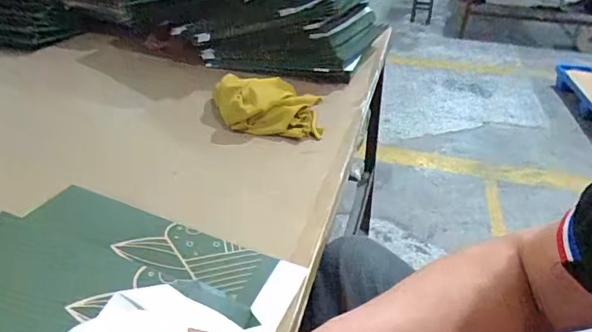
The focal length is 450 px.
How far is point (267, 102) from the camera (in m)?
0.77
